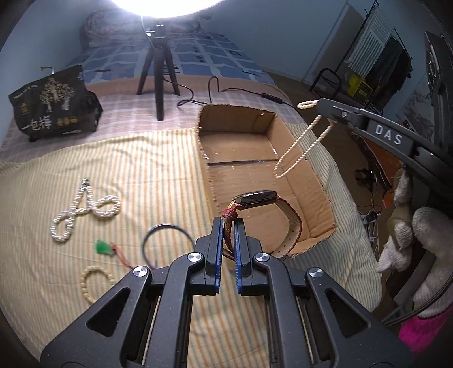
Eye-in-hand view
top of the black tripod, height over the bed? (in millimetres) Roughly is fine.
162
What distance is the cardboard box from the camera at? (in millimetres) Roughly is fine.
329
